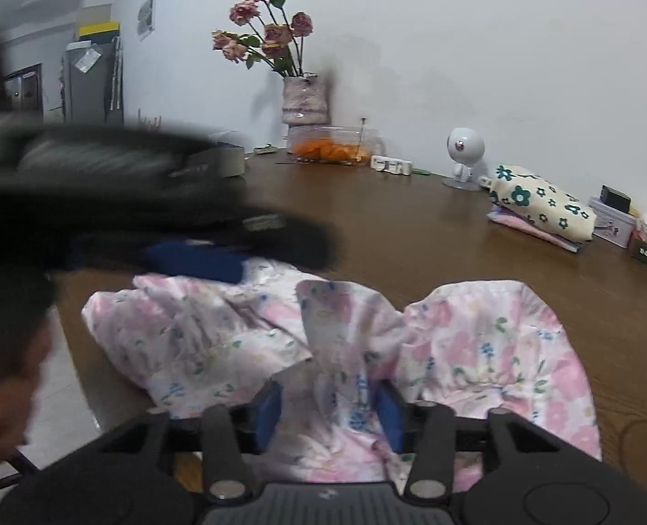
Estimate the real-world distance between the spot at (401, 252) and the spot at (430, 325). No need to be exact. 212mm.
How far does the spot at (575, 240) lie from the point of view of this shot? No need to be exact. 394mm.
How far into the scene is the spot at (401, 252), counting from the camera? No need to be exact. 374mm.
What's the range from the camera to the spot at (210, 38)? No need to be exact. 1300mm.
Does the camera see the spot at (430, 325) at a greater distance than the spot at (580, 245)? No.
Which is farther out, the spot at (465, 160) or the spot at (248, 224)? The spot at (465, 160).
